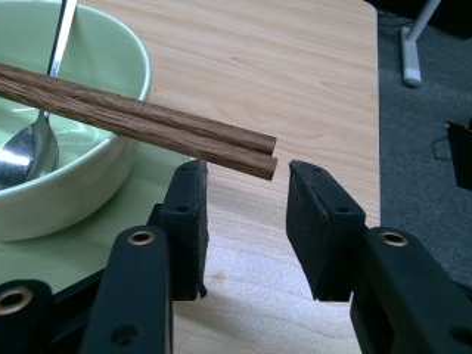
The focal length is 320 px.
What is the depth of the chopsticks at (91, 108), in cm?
11.9
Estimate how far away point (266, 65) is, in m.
0.263
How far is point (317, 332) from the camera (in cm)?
14.4
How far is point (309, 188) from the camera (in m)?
0.086
